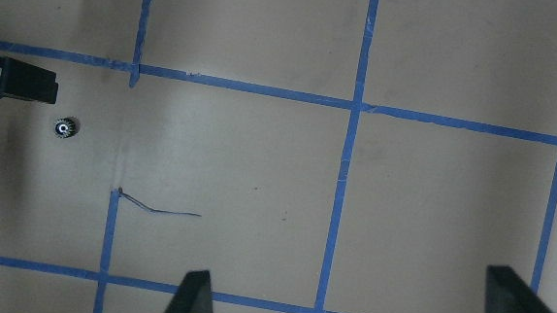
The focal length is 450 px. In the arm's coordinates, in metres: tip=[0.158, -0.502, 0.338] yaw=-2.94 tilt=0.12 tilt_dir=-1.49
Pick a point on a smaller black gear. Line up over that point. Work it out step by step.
Smaller black gear: at (65, 127)
Where the gripper would land: (320, 169)
Offset right in the image ≈ -0.277 m
Offset up in the image ≈ 0.055 m
Image right, in the arm's axes = (cos(yaw), sin(yaw)) = (cos(-2.94), sin(-2.94)) = (-0.980, -0.200)
Image up, in the arm's axes = (-sin(yaw), cos(yaw)) = (0.200, -0.980)
Move = offset right × image right + offset up × image up = -0.277 × (-0.980, -0.200) + 0.055 × (0.200, -0.980) = (0.282, 0.002) m
Goal = tip + move = (0.158, -0.502) + (0.282, 0.002) = (0.440, -0.500) m
Length of the move = √(0.282² + 0.002²) = 0.282 m
Lined up before the move (within 0.02 m)? 0.282 ≥ 0.02, so no
